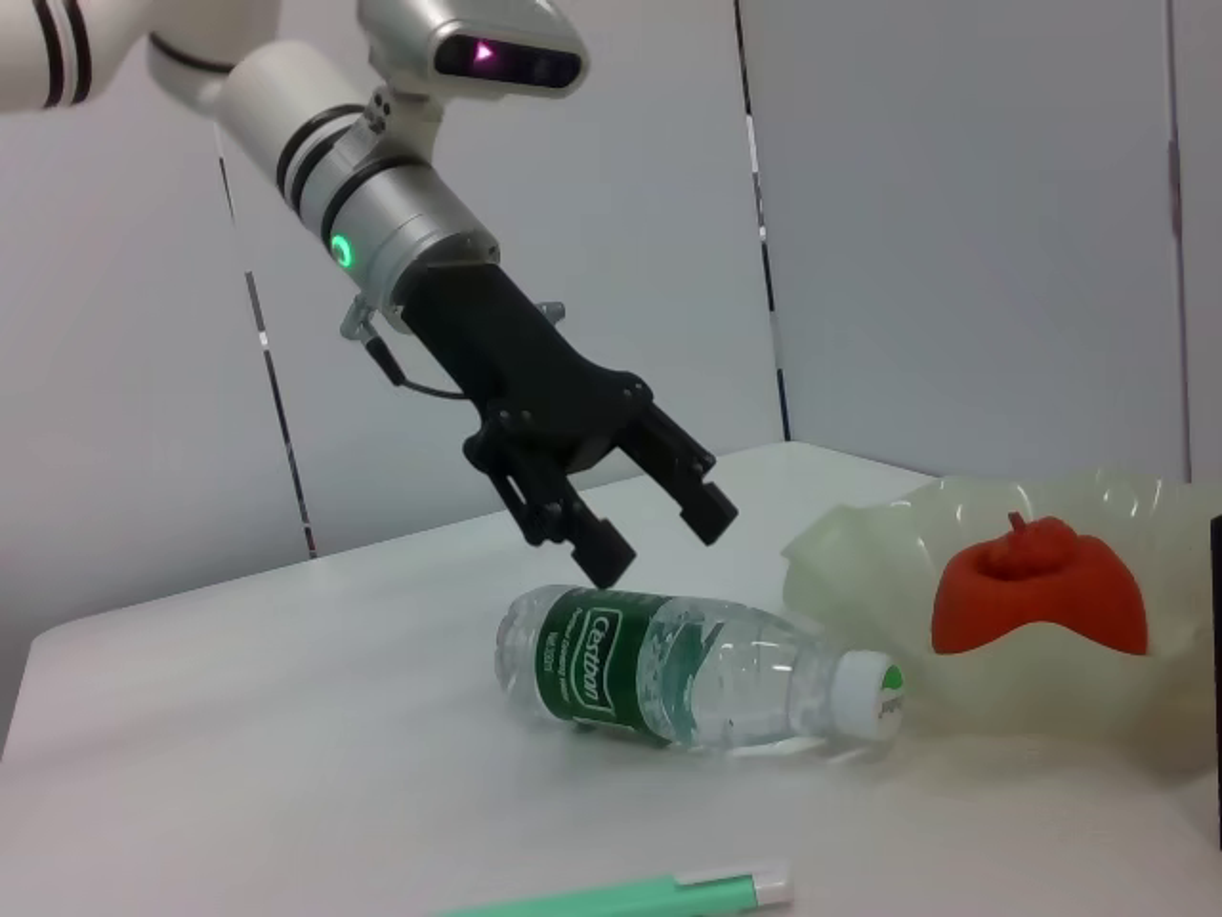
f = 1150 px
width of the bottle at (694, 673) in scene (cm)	6.0
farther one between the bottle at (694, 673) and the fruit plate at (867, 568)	fruit plate
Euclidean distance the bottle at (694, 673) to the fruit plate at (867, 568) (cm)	14.5
